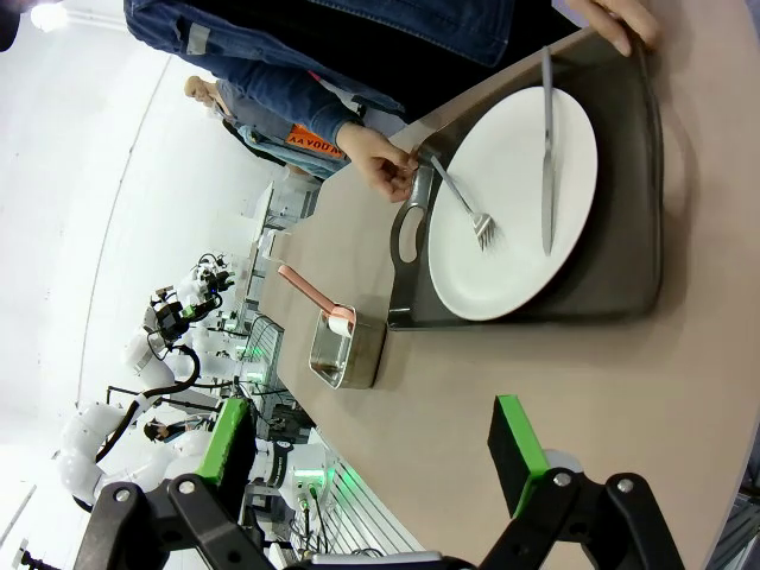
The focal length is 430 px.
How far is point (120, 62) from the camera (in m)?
3.745
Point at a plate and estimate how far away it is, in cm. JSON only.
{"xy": [496, 165], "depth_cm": 46.2}
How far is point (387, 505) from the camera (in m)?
0.516
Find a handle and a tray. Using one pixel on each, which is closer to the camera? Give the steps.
Handle: pixel (286, 270), depth: about 66.4 cm
Tray: pixel (610, 276), depth: about 30.6 cm
Comparison: 30.6 < 66.4
Closer: tray
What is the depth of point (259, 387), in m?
2.125
